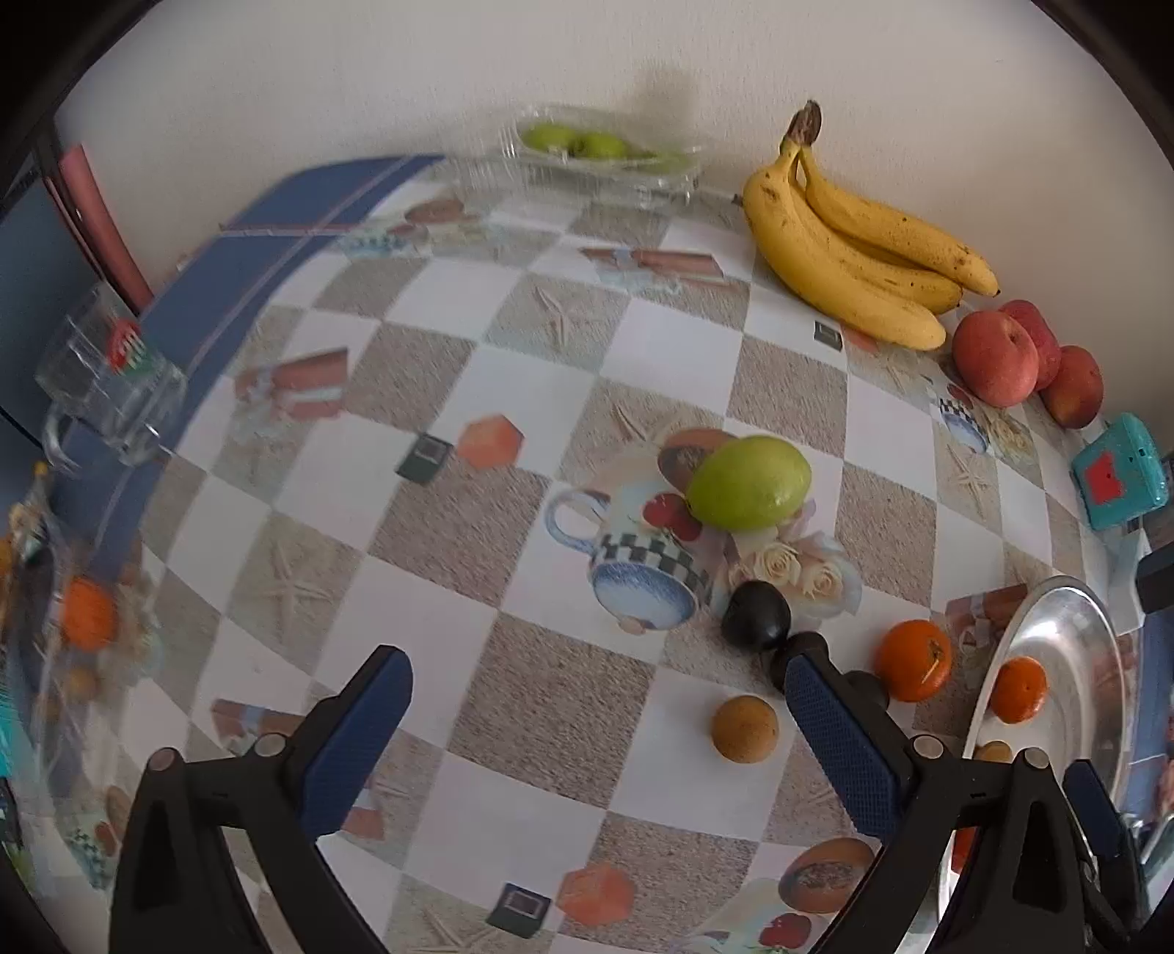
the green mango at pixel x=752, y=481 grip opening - 1.4 in
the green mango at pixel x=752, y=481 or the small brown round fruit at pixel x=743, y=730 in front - the small brown round fruit
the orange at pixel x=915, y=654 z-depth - 5.7 in
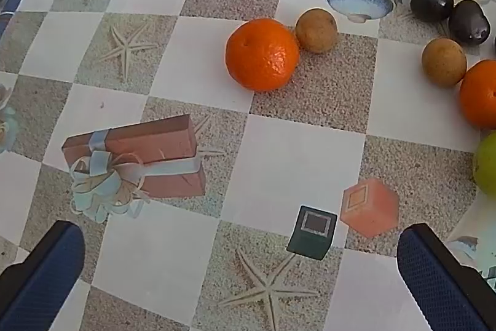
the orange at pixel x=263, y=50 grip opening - 1.5 in
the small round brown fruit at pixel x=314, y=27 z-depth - 8.1 in
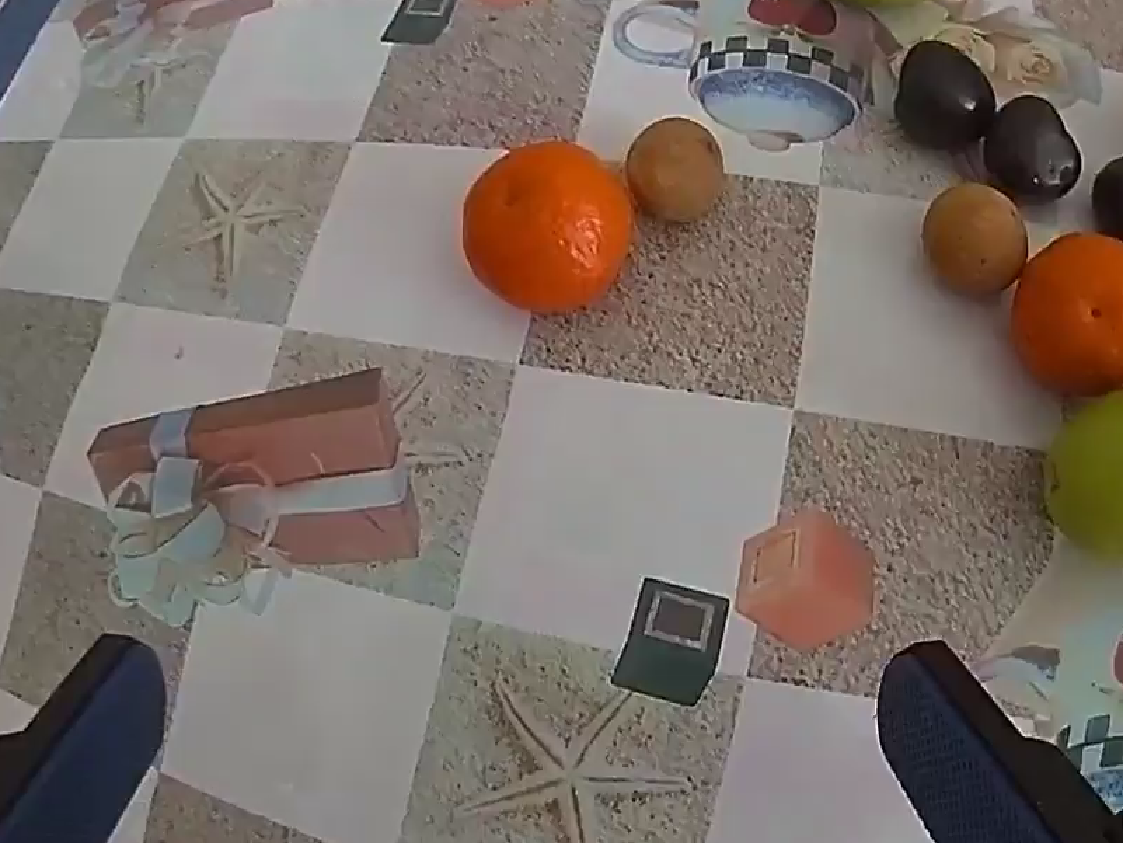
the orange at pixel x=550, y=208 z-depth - 7.4 in
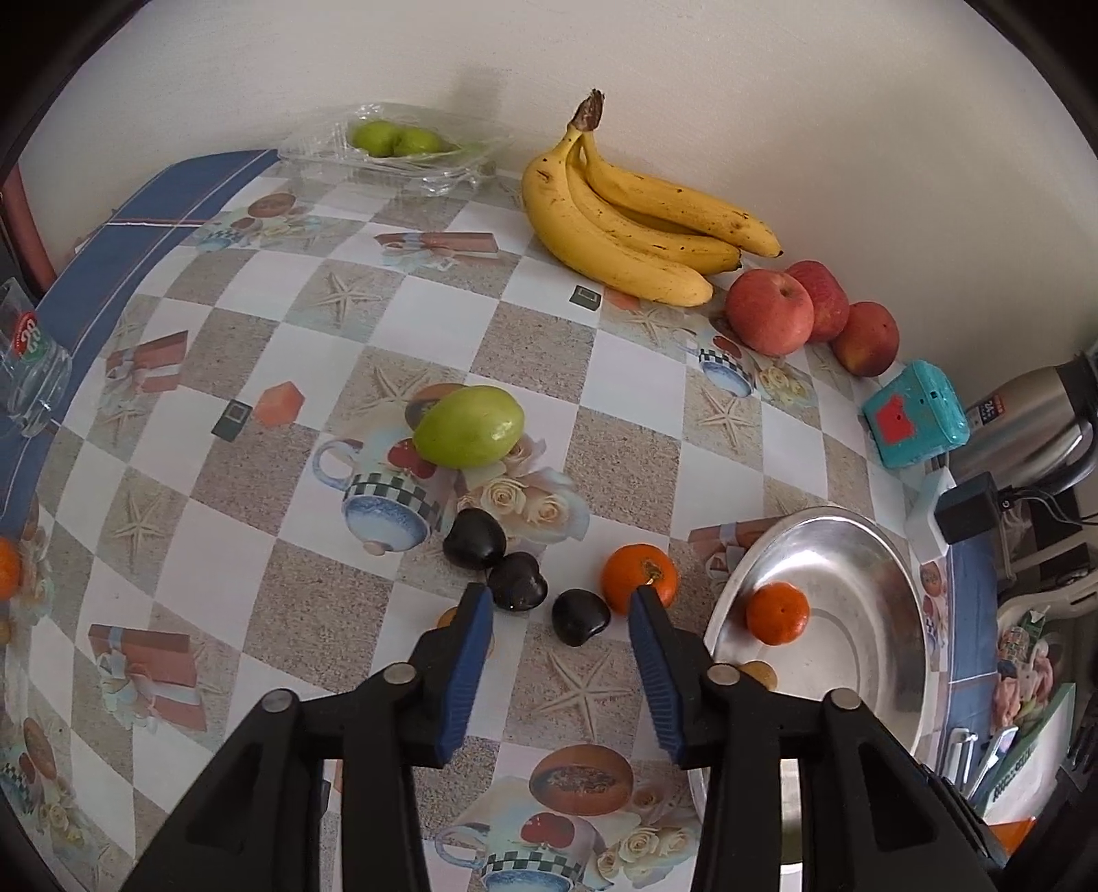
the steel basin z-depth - 9.3 in
